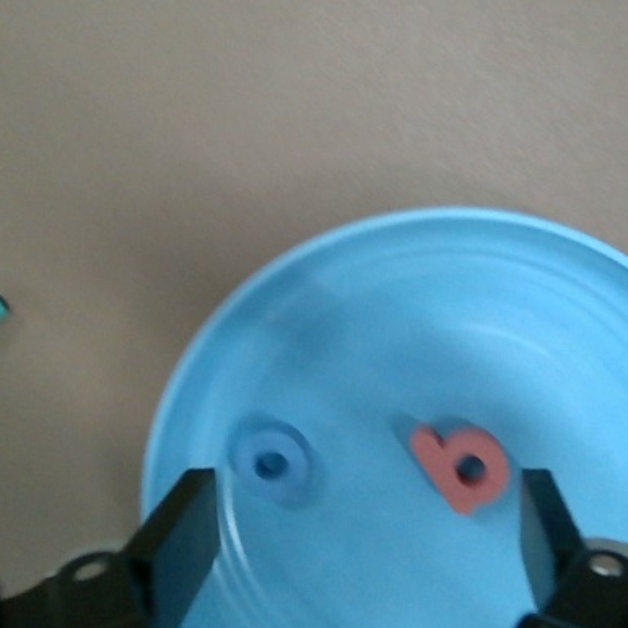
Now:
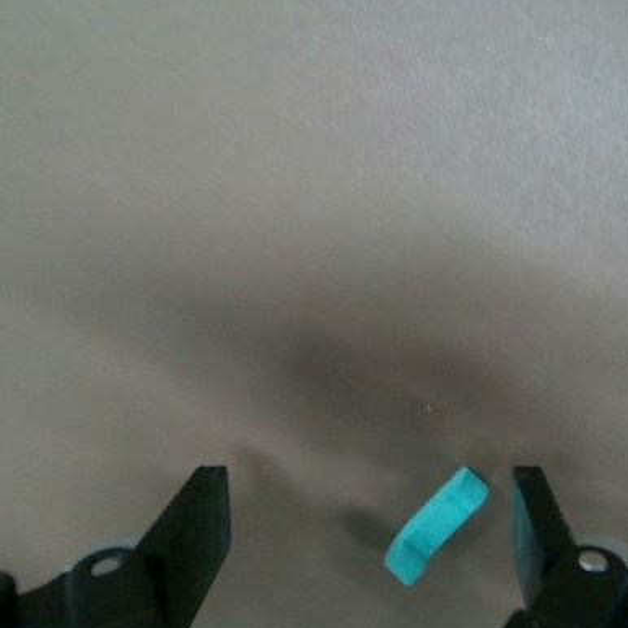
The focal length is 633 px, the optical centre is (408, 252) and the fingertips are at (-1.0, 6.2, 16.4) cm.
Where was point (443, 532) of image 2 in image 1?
out of view
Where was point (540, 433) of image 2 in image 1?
[64, 276]
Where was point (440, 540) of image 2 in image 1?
out of view
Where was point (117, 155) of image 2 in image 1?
out of view
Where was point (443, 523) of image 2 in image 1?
out of view
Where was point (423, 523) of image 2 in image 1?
out of view
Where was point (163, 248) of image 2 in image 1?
out of view
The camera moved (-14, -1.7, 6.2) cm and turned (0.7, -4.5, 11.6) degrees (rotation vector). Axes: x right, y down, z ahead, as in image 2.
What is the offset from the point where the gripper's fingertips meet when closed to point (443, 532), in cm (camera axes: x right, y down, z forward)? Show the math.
Match in image 1: out of view, so can't triangulate
Depth ≈ 16.6 cm
Right of the camera = (x - centre x) * depth / focal length = (443 - 408) * 16.6 / 633 = 0.9 cm
Down from the camera = (y - centre y) * depth / focal length = (532 - 252) * 16.6 / 633 = 7.3 cm
Offset = (right, down, depth) - fingertips = (0.9, 7.3, 16.6) - (-1.0, 6.2, 16.4) = (1.9, 1.1, 0.2) cm
Is that point where the fingertips would close? maybe
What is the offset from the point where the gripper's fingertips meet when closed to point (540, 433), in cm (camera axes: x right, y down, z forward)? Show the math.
Match in image 1: (64, 276)
Lens distortion: small
Corrected for the turn = (64, 276) rotated by (-0.7, 4.5, -11.6) degrees = (137, 344)
Parallax in x = 137 - 540 = -403 px
Pixels from centre = 137 - 408 = -271 px
Depth = (focal length * move right - pixels from centre * move ahead) / parallax = (633 * (-14) - (-271) * 6.2) / (-403) = (-8862 - (-1680.2)) / (-403) = -7181.8 / (-403) = 17.8 cm
Right of the camera = (x - centre x) * depth / focal length = (540 - 408) * 17.8 / 633 = 3.7 cm
Down from the camera = (y - centre y) * depth / focal length = (433 - 252) * 17.8 / 633 = 5.1 cm
Offset = (right, down, depth) - fingertips = (3.7, 5.1, 17.8) - (-1.0, 6.2, 16.4) = (4.7, -1.1, 1.4) cm
Is that point where the fingertips would close? maybe
